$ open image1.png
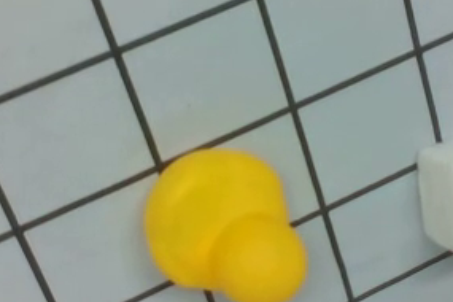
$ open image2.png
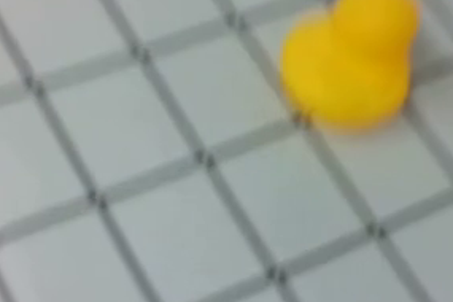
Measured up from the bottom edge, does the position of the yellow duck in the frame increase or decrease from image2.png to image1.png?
decrease
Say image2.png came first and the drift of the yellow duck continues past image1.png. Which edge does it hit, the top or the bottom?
the bottom
